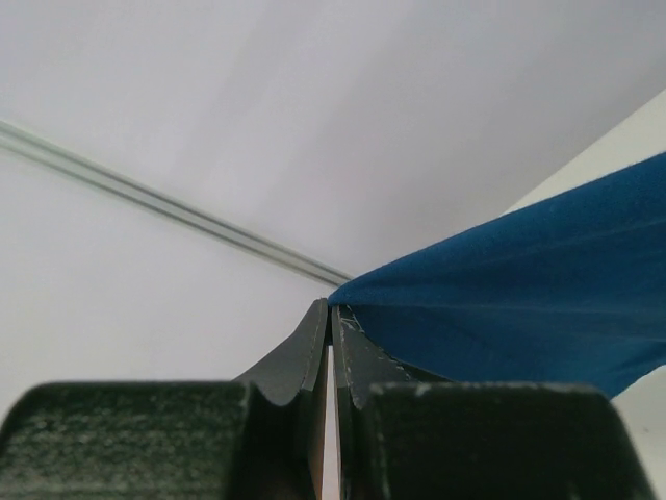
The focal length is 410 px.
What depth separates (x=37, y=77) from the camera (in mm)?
533

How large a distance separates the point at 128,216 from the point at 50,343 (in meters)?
0.232

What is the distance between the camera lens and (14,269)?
603 mm

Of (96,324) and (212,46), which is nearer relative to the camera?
(212,46)

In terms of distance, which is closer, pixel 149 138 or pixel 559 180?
pixel 149 138

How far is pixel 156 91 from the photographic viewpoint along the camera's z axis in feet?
1.846

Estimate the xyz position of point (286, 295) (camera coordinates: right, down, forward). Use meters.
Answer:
(-0.092, 0.073, 0.772)

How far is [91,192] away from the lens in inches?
24.81

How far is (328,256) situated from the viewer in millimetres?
849

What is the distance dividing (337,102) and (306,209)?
211mm

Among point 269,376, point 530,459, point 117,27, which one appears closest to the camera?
point 530,459

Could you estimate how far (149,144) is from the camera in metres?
0.619

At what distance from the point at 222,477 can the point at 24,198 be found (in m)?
0.733

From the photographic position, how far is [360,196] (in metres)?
0.738

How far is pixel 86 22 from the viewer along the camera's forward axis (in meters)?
0.494

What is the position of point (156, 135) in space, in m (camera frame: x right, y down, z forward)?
(-0.269, -0.181, 0.611)

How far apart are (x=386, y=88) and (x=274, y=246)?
35.3cm
